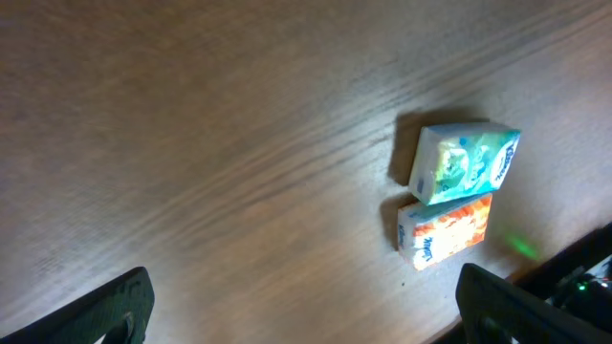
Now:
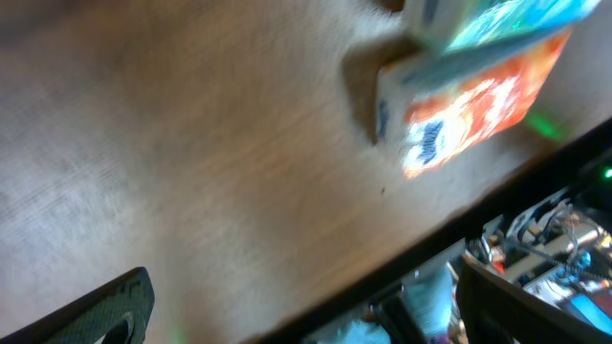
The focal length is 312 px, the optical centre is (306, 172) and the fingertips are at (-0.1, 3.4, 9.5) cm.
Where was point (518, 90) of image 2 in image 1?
[472, 222]
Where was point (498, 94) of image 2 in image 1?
[461, 224]
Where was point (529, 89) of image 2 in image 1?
[479, 222]
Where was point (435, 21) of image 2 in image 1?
[423, 190]
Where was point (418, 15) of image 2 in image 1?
[415, 187]
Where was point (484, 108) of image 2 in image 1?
[455, 231]
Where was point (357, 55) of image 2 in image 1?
[387, 203]
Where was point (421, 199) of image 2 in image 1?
[431, 294]
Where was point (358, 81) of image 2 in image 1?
[387, 215]
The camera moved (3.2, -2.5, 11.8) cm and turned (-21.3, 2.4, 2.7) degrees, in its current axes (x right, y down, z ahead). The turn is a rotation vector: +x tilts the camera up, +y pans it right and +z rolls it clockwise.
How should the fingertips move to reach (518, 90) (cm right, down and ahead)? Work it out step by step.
Match in image 1: (472, 222)
Lens distortion: small
With the camera's turn undone = (472, 222) rotated by (21.3, -2.4, -2.7) degrees = (457, 97)
Disparity in x = 457 - 518 = -61 px
Pixels from centre = 457 - 306 = 151 px
Depth = (focal length * move right - pixels from centre * move ahead) / disparity = (312 * 3.2 - 151 * 11.8) / (-61) = (998.4 - 1781.8) / (-61) = -783.4 / (-61) = 12.8 cm
Right of the camera = (x - centre x) * depth / focal length = (518 - 306) * 12.8 / 312 = 8.7 cm
Down from the camera = (y - centre y) * depth / focal length = (90 - 172) * 12.8 / 312 = -3.4 cm
Offset = (right, down, depth) - fingertips = (8.7, -3.4, 12.8) - (-0.1, 3.4, 9.5) = (8.8, -6.8, 3.3) cm
If I closed now, would that point be between the fingertips? no
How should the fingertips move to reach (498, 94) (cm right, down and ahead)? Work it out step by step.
Match in image 1: (461, 224)
Lens distortion: small
With the camera's turn undone = (461, 224) rotated by (21.3, -2.4, -2.7) degrees = (446, 100)
Disparity in x = 446 - 498 = -52 px
Pixels from centre = 446 - 306 = 140 px
Depth = (focal length * move right - pixels from centre * move ahead) / disparity = (312 * 3.2 - 140 * 11.8) / (-52) = (998.4 - 1652) / (-52) = -653.6 / (-52) = 12.6 cm
Right of the camera = (x - centre x) * depth / focal length = (498 - 306) * 12.6 / 312 = 7.8 cm
Down from the camera = (y - centre y) * depth / focal length = (94 - 172) * 12.6 / 312 = -3.1 cm
Offset = (right, down, depth) - fingertips = (7.8, -3.1, 12.6) - (-0.1, 3.4, 9.5) = (7.9, -6.5, 3.1) cm
If I closed now, would that point be between the fingertips? no
